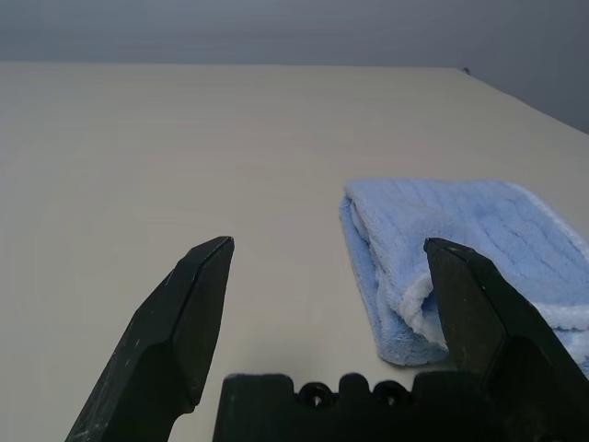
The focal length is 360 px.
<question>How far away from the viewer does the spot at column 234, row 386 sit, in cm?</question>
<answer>6.4 cm from the camera.</answer>
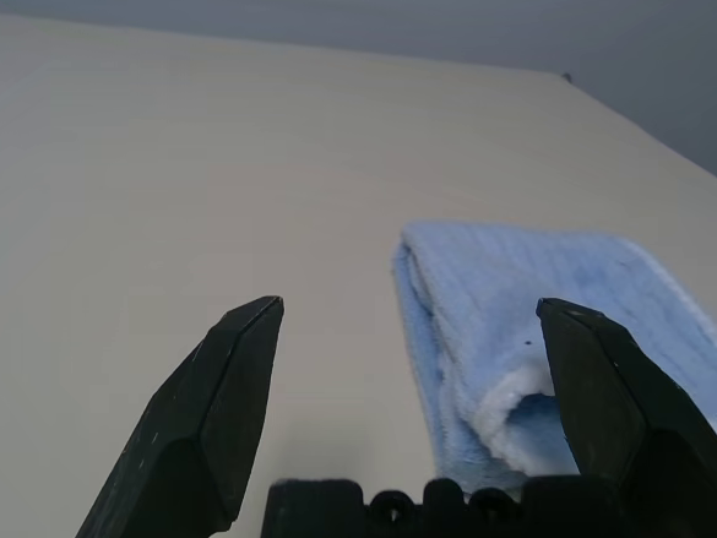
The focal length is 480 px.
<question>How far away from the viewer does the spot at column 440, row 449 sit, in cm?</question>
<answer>17.8 cm from the camera.</answer>
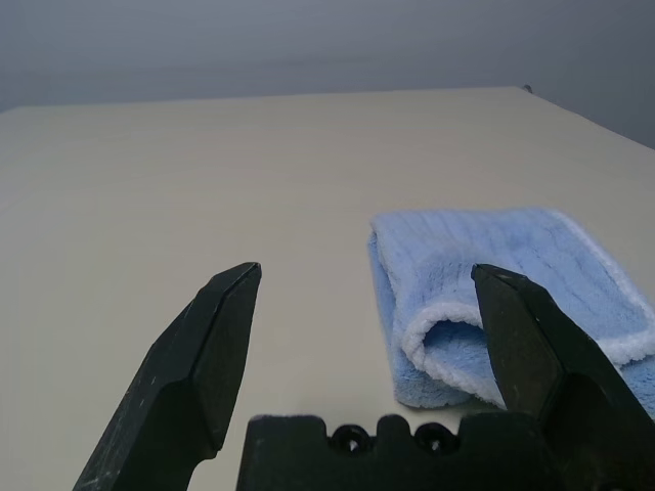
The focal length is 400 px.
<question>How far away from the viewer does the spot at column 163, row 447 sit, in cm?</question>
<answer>7.2 cm from the camera.</answer>
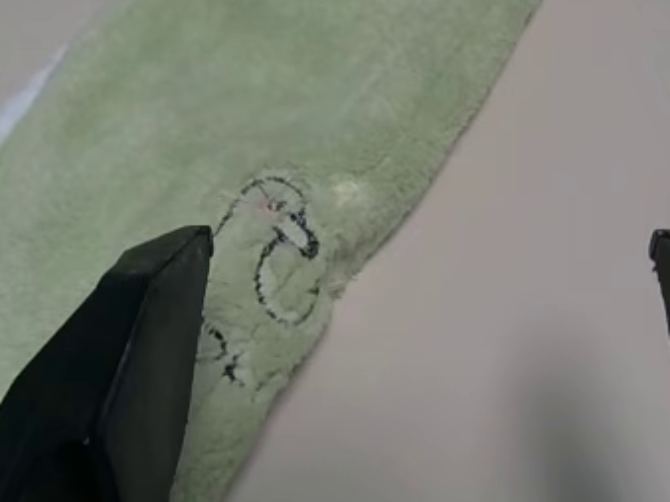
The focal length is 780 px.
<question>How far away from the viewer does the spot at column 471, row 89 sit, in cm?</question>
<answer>20.5 cm from the camera.</answer>
